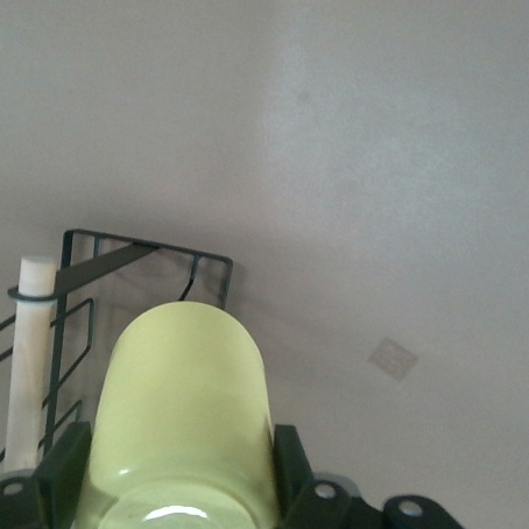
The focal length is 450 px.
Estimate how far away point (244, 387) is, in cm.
14.6
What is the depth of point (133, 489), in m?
0.113
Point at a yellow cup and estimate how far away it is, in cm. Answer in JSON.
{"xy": [180, 482], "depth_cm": 11.2}
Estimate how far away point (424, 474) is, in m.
0.350
